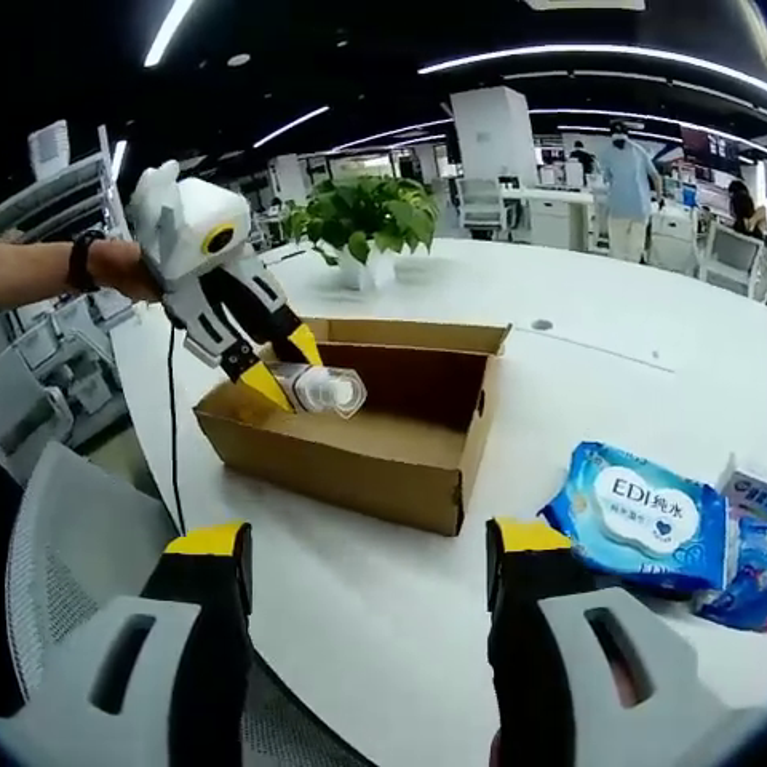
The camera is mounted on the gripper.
To reach where the potted plant sits, must the bottle move closer to the camera or farther from the camera?

Farther

Is the bottle more than 20 mm in width? (yes/no)

Yes

Compared with the potted plant, is the box at [400, 464] down or up in the picture?

Down

Which vertical direction in the frame gets the bottle over to the potted plant?

Up

Does sliding the box at [400, 464] across to the potted plant bring it closer to the camera or take it farther from the camera?

Farther

